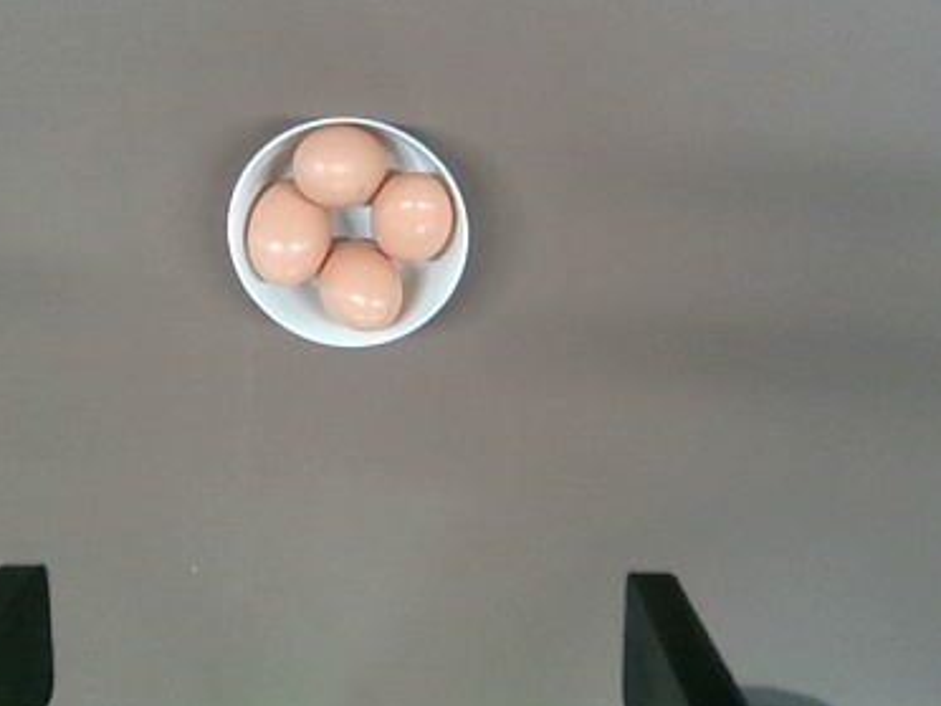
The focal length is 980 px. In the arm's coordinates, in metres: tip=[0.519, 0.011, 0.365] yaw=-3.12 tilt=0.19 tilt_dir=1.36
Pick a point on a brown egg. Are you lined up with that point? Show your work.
Brown egg: pixel (362, 289)
Where the gripper would land: (412, 154)
Error right in the picture ≈ -0.024 m
Error up in the picture ≈ -0.063 m
Picture right, in the arm's axes = (cos(yaw), sin(yaw)) = (cos(-3.12), sin(-3.12)) = (-1.000, -0.022)
Picture up, in the arm's axes = (-sin(yaw), cos(yaw)) = (0.022, -1.000)
Move = error right × picture right + error up × picture up = -0.024 × (-1.000, -0.022) + (-0.063) × (0.022, -1.000) = (0.023, 0.064) m
New position = tip + move = (0.519, 0.011) + (0.023, 0.064) = (0.542, 0.075) m
Distance to move = √(0.023² + 0.064²) = 0.068 m
Lined up (within 0.02 m)? 0.068 ≥ 0.02, so no
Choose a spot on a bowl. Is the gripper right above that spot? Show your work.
Bowl: pixel (294, 309)
Where the gripper would land: (412, 154)
Error right in the picture ≈ -0.061 m
Error up in the picture ≈ -0.078 m
Picture right, in the arm's axes = (cos(yaw), sin(yaw)) = (cos(-3.12), sin(-3.12)) = (-1.000, -0.022)
Picture up, in the arm's axes = (-sin(yaw), cos(yaw)) = (0.022, -1.000)
Move = error right × picture right + error up × picture up = -0.061 × (-1.000, -0.022) + (-0.078) × (0.022, -1.000) = (0.059, 0.079) m
New position = tip + move = (0.519, 0.011) + (0.059, 0.079) = (0.578, 0.090) m
Distance to move = √(0.059² + 0.079²) = 0.099 m
Lined up (within 0.02 m)? 0.099 ≥ 0.02, so no
